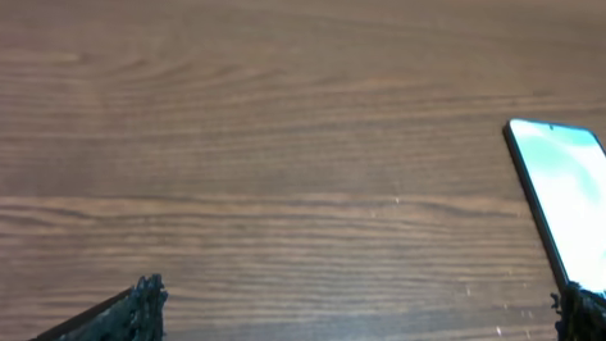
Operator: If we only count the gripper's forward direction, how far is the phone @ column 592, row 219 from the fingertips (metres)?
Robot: ~0.148 metres
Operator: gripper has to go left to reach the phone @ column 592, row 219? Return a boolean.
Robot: false
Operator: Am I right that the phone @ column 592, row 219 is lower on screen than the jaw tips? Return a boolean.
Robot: false
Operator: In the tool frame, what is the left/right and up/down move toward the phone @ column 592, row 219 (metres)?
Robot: right 0.144 metres; down 0.077 metres
